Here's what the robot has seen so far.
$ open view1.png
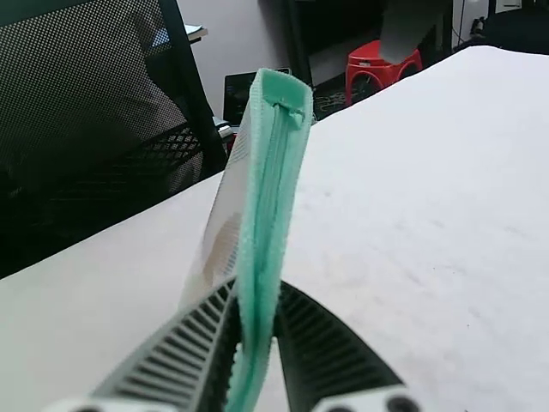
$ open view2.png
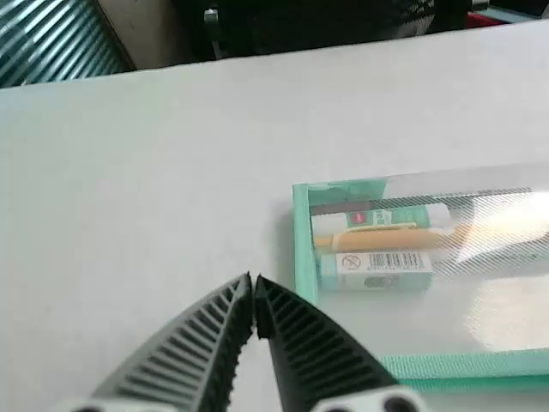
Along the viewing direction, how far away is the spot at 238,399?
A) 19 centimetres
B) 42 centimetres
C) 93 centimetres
A)
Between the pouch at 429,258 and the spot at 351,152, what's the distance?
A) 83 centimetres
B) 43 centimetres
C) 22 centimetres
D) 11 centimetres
D)
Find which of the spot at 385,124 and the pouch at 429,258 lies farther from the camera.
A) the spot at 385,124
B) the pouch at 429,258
A)
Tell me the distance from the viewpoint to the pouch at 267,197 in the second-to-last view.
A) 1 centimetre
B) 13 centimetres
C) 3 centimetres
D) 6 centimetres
B)
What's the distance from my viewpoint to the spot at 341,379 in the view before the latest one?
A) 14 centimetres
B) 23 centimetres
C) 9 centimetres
C)
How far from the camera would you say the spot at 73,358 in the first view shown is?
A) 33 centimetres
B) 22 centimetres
A)
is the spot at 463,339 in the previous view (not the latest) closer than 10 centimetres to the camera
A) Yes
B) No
B)
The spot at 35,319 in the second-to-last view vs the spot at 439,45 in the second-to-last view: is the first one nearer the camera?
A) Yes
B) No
A)
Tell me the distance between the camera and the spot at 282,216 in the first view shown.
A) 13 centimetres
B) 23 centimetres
A)
